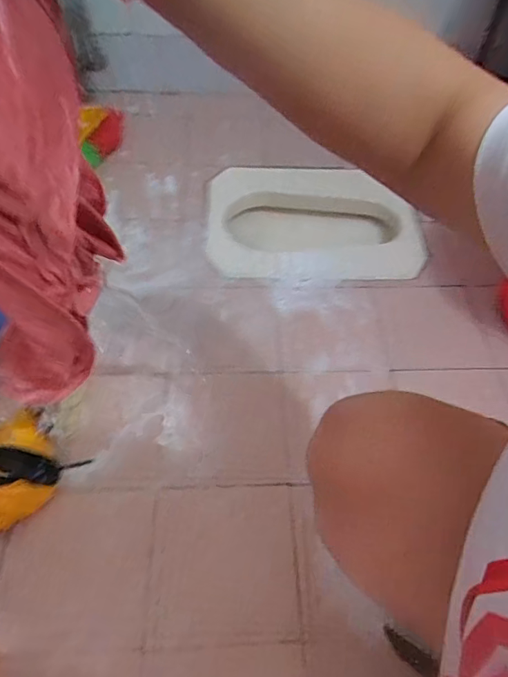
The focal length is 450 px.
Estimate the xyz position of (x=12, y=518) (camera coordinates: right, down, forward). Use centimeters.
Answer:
(-31.8, 23.6, 60.5)

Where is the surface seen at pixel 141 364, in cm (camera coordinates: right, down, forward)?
(-19.5, 4.5, 79.2)

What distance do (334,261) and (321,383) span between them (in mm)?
282

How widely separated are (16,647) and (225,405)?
1.331 ft

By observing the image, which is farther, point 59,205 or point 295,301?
point 295,301

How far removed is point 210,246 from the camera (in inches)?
38.26

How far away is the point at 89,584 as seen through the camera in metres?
0.594

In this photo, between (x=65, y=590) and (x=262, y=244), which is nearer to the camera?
(x=65, y=590)

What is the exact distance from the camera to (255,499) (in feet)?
2.233

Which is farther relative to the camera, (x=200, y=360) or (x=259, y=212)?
(x=259, y=212)

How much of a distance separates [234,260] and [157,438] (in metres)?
0.405

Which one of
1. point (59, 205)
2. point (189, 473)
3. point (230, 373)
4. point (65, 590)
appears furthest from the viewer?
point (230, 373)

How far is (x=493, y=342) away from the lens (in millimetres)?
849

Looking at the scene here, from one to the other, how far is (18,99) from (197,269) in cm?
65.6

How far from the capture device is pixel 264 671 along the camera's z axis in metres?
0.564

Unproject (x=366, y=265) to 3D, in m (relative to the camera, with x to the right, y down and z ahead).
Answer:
(0.237, -0.153, 0.940)

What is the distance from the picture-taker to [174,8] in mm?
270

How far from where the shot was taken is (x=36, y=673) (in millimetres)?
539

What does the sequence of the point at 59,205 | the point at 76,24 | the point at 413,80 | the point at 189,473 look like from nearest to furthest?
the point at 413,80
the point at 59,205
the point at 189,473
the point at 76,24

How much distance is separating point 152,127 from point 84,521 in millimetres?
874

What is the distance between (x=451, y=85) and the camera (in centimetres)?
28.2

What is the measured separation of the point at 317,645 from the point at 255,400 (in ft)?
1.158

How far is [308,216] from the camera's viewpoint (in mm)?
1137
